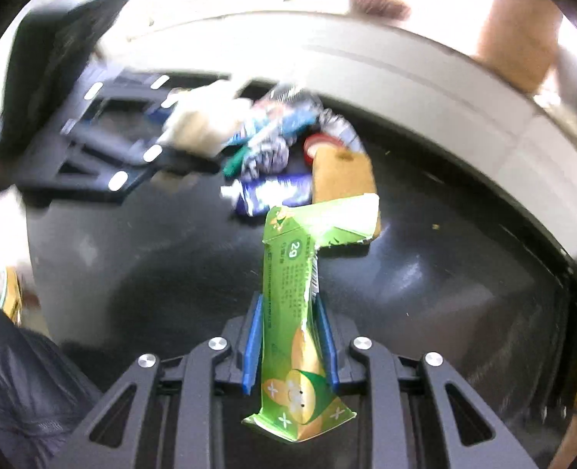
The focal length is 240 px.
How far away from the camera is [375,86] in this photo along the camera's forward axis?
24.0 centimetres

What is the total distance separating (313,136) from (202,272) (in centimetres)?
21.4

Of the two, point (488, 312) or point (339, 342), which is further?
point (488, 312)

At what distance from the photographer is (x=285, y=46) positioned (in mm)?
259

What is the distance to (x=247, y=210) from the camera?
241mm

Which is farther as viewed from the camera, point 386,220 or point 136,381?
point 386,220

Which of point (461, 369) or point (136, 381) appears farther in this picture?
point (461, 369)

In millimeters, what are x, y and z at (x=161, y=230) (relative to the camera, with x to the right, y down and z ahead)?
(-153, -6, 254)

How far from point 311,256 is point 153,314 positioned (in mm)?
195

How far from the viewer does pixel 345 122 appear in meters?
0.29

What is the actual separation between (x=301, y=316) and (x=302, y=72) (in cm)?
32.9

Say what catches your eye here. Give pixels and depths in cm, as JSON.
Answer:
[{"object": "blue tube", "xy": [274, 193], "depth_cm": 24.8}, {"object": "green snack wrapper", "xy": [291, 297], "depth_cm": 10.8}, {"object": "yellow sponge", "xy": [343, 174], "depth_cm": 23.2}]

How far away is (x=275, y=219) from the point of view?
0.443ft

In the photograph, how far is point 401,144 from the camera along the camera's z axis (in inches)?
10.69

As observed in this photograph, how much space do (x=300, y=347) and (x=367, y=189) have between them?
0.18m

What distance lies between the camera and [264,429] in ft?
0.28

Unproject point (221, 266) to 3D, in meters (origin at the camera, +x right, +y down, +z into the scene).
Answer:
(-0.068, 0.032, 0.230)

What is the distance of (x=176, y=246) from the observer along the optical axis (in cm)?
24.3
